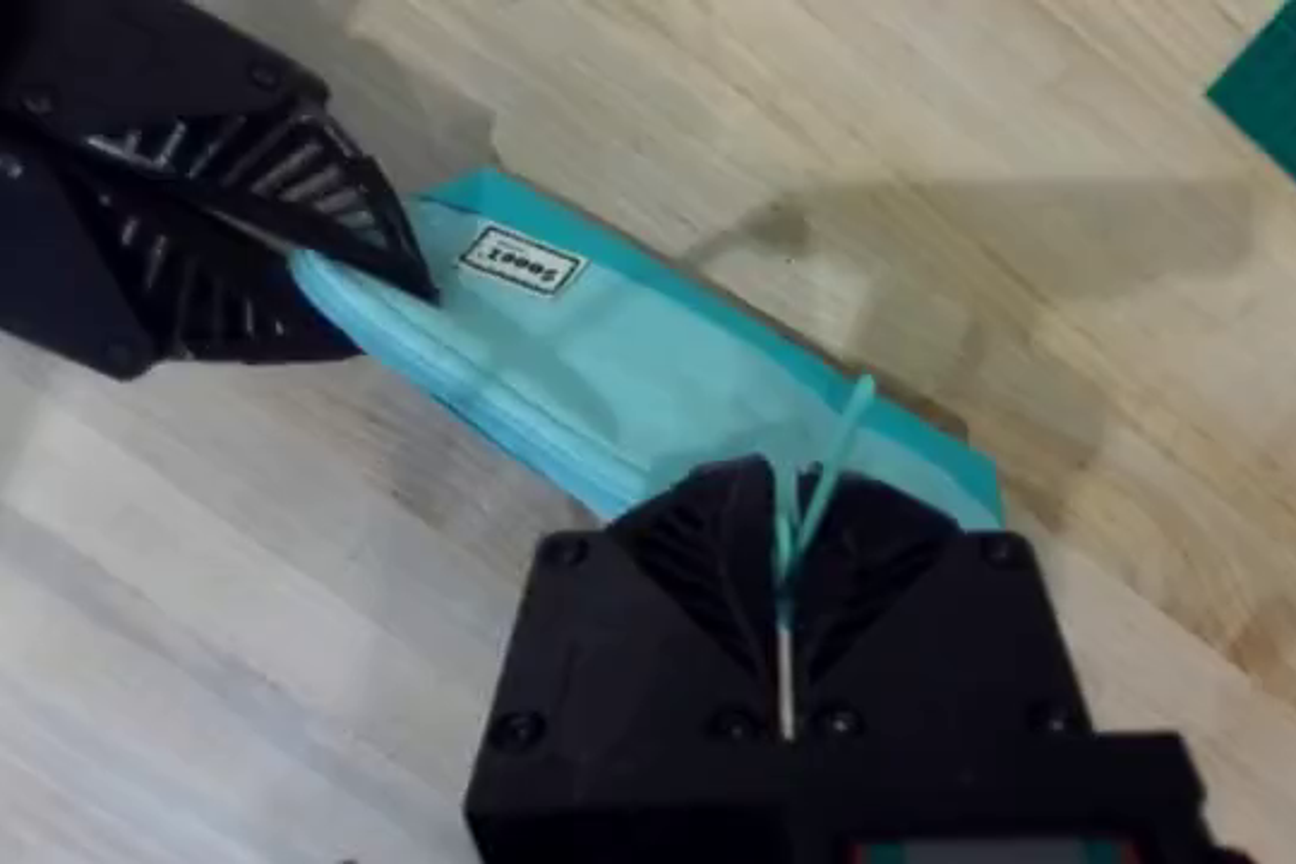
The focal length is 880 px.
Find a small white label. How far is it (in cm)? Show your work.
Pixel: (507, 255)
Opposite edges: (473, 242), (572, 280)
Span in the image = √((572 - 473)² + (280 - 242)²) = 106 px
True span ≈ 3.2 cm
Depth = focal length · true span / span in the image = 880 · 3.2 / 106 = 26.6 cm
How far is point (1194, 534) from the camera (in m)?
0.316
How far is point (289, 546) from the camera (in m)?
0.332
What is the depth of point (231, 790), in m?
0.351
